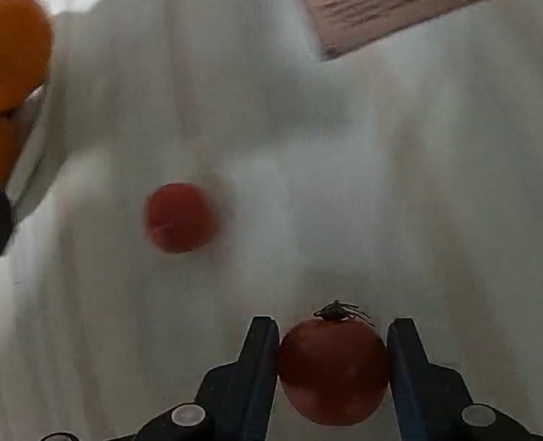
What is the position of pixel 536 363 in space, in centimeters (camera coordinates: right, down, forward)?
(7.6, 4.2, 10.9)

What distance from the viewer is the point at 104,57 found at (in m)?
0.219

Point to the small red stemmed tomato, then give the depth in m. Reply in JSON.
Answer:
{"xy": [332, 370], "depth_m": 0.103}

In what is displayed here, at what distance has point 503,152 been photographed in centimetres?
12.7

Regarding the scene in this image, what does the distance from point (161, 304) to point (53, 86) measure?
0.516 feet

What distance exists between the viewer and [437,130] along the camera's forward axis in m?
0.138

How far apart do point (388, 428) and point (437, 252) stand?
5.6 centimetres

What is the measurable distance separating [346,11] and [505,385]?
14.8 cm

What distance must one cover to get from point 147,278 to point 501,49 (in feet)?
0.517

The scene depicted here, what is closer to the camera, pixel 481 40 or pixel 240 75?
pixel 481 40

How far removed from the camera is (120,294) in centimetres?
17.4

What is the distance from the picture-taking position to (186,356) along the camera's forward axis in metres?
0.155

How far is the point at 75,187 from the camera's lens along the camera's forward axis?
7.92 inches

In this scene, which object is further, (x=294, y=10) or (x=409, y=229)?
(x=294, y=10)

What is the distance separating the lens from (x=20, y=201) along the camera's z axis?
0.219m

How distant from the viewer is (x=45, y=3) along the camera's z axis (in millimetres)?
277

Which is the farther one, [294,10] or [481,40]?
[294,10]

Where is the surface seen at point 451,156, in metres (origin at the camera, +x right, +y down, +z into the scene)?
(0.057, -0.021, 0.134)
